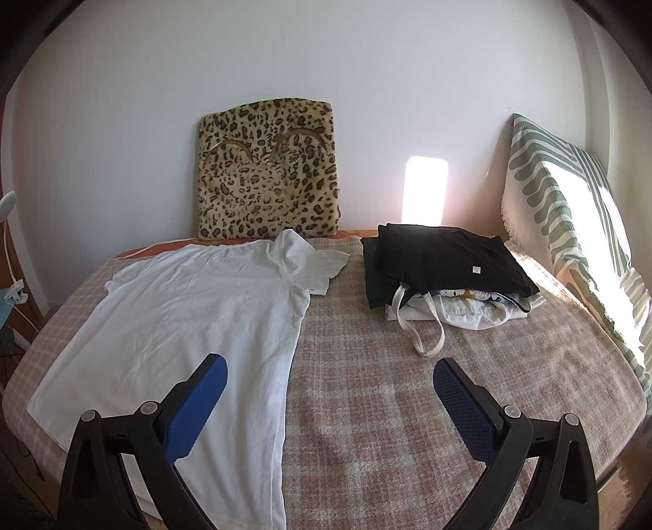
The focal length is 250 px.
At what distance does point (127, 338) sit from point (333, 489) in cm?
34.7

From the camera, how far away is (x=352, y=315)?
339 mm

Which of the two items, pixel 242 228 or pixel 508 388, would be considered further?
pixel 242 228

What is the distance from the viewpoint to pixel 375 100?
527 mm

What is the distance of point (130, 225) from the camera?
670 mm

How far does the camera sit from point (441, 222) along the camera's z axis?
2.337 ft

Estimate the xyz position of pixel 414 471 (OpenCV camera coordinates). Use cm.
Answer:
(7.4, 16.2, 16.2)

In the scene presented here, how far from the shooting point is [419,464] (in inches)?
6.58

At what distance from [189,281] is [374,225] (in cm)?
52.3

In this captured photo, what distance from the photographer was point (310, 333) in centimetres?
31.2

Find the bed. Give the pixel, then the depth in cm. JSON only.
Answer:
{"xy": [408, 408], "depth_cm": 21.8}

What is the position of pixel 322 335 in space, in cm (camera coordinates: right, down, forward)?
(-0.7, 6.6, 30.9)

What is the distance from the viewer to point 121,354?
259mm

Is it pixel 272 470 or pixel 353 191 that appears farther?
pixel 353 191

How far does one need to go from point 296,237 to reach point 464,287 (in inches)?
12.59

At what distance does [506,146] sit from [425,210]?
1.253ft

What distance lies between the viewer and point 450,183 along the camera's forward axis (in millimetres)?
647

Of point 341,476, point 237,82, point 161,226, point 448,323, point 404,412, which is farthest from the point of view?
point 161,226
